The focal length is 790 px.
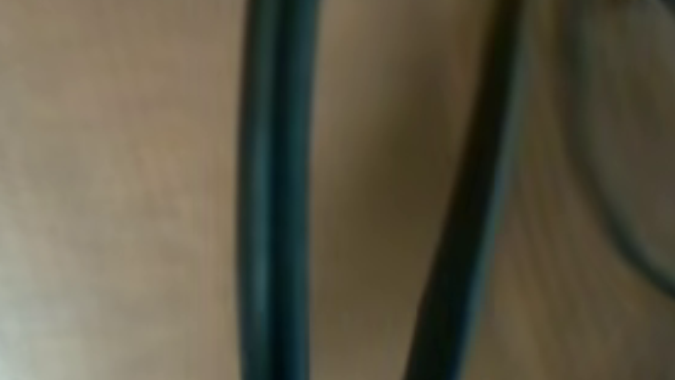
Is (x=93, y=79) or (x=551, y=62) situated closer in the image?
(x=93, y=79)

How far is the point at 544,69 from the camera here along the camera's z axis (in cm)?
22.7

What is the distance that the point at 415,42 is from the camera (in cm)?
21.6

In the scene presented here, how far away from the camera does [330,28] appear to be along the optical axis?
210mm

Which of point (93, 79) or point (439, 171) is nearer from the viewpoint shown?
point (93, 79)

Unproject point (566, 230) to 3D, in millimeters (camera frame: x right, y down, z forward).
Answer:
(66, 12, 226)

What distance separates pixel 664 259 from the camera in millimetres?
235

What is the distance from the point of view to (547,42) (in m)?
0.228

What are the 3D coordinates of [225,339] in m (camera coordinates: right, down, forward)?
(-0.028, 0.038, 0.197)

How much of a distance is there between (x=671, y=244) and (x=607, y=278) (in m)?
0.024

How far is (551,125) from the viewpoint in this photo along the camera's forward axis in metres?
0.227

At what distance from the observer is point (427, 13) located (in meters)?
0.218

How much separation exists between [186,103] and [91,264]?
46 millimetres

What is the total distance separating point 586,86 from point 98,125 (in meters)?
0.134

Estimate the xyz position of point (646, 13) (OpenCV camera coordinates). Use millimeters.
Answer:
(91, -51, 238)

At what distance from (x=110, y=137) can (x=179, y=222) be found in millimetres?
26

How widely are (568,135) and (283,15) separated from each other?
87 mm

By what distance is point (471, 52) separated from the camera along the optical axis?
22.1 centimetres

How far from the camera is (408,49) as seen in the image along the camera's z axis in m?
0.216

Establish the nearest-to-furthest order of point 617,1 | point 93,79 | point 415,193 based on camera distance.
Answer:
point 93,79 < point 415,193 < point 617,1

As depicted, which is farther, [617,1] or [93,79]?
[617,1]

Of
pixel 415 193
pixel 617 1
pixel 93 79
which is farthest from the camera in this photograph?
pixel 617 1
